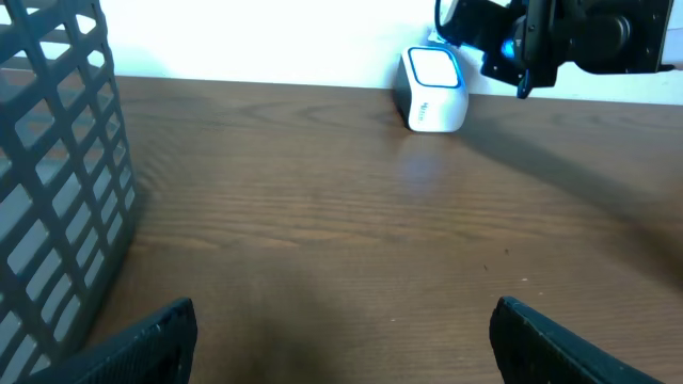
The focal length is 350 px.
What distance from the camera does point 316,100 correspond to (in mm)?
552

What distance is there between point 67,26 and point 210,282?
0.201 meters

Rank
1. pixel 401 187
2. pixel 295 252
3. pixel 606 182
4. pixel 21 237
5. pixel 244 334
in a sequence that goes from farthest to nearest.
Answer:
pixel 606 182 > pixel 401 187 > pixel 295 252 > pixel 244 334 > pixel 21 237

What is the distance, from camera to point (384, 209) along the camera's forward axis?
386 mm

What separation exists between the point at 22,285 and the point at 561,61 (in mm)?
424

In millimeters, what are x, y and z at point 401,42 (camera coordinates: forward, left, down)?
(565, -94, -247)

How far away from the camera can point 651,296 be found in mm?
341

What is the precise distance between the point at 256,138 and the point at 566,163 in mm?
444

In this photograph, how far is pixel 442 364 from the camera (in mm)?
265

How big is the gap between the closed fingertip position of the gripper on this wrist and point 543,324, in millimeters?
49

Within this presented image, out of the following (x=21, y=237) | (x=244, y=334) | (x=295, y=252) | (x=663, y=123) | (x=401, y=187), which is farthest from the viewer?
(x=663, y=123)

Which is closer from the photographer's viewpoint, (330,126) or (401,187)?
(401,187)

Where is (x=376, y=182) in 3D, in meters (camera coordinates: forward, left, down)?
(0.419, -0.039, -0.012)

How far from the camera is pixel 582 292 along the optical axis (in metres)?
0.334

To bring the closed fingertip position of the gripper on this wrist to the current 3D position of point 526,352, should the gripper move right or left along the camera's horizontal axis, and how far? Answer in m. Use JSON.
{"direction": "right", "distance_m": 0.042}

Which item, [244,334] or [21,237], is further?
[244,334]

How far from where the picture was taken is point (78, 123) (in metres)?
0.212

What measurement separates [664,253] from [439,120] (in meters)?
0.307

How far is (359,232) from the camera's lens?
35.7cm

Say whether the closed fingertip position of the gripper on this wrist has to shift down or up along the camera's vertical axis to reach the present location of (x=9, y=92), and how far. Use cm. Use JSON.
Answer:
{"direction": "up", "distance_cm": 7.6}

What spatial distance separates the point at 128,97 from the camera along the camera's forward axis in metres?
0.491

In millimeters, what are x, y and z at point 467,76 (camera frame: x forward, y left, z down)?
(622, -223, -211)

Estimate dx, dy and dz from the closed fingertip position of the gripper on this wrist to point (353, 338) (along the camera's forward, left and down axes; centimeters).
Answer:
(17.7, -0.9, 8.1)

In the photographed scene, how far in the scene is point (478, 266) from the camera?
34.2cm

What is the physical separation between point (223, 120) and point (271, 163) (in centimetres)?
11.9

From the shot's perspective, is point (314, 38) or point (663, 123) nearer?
point (314, 38)

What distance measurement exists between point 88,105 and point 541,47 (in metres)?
0.372
